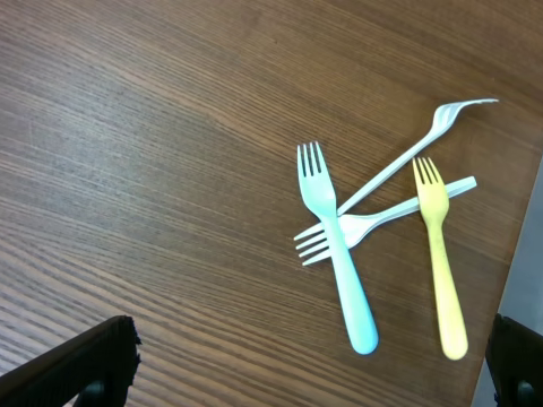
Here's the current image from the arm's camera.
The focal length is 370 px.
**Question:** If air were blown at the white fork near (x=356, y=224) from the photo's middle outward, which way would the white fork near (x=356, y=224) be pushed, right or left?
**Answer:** Right.

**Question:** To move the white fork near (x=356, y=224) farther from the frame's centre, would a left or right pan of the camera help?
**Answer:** Left.

